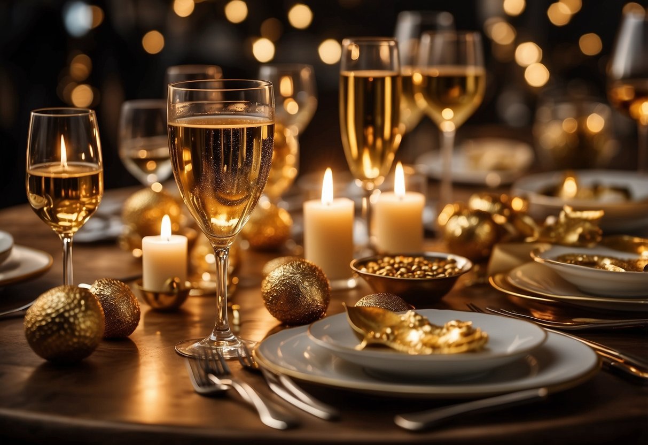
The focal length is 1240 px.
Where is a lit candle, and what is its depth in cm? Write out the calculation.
Position in the image: (328, 231)
Endpoints: (326, 169), (334, 279)
Size in pixels = √((334 − 326)² + (279 − 169)²) = 110 px
Physical size ≈ 11.3 cm
Depth = focal length × physical size ÷ size in pixels = 1240 × 11.3 ÷ 110 = 127.4 cm
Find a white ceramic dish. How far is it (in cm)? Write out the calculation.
Position in the image: (506, 378)
Endpoints: (260, 362), (594, 373)
Size in pixels = √((594 − 260)² + (373 − 362)²) = 334 px
Physical size ≈ 24.7 cm
Depth = focal length × physical size ÷ size in pixels = 1240 × 24.7 ÷ 334 = 91.7 cm
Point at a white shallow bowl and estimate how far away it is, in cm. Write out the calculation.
Position in the image: (432, 365)
Endpoints: (314, 342), (545, 338)
Size in pixels = √((545 − 314)² + (342 − 338)²) = 231 px
Physical size ≈ 16.8 cm
Depth = focal length × physical size ÷ size in pixels = 1240 × 16.8 ÷ 231 = 90.2 cm
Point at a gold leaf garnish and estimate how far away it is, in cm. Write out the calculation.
Position in the image: (413, 332)
Endpoints: (349, 322), (484, 342)
Size in pixels = √((484 − 349)² + (342 − 322)²) = 136 px
Physical size ≈ 10.5 cm
Depth = focal length × physical size ÷ size in pixels = 1240 × 10.5 ÷ 136 = 95.7 cm
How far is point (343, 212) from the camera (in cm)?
127.2
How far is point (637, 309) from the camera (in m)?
1.09
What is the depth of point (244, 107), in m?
1.01
